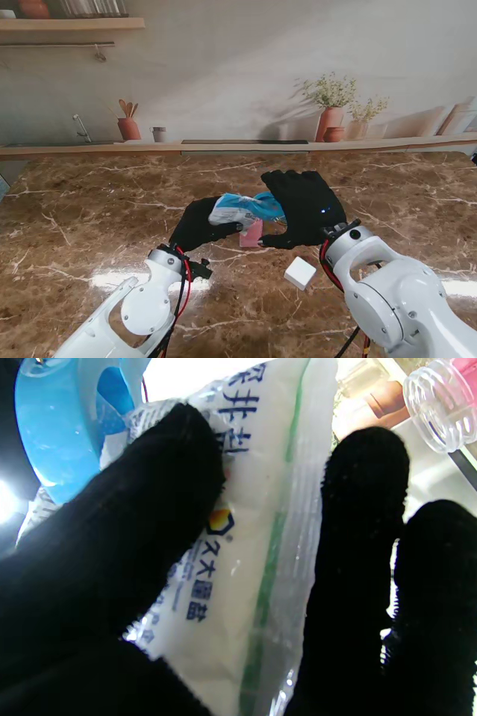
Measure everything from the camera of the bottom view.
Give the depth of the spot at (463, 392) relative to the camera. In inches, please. approximately 5.9 inches
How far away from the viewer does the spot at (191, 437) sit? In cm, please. approximately 7.4 centimetres
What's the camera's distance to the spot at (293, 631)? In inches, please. approximately 3.4 inches
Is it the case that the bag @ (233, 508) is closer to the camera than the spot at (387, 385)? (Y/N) Y
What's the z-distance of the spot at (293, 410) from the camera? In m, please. approximately 0.086 metres
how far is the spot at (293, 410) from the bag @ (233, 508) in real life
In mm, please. approximately 31 millimetres
